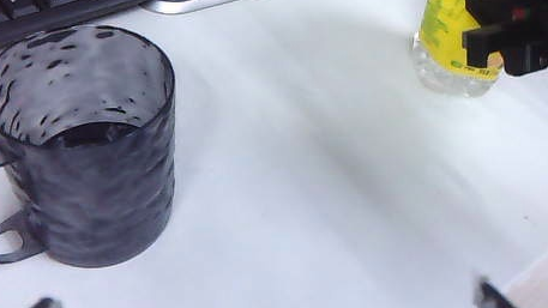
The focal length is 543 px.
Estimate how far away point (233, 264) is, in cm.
28.9
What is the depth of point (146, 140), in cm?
22.8
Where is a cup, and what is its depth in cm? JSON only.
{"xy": [83, 149], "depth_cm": 21.0}
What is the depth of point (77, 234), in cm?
25.3
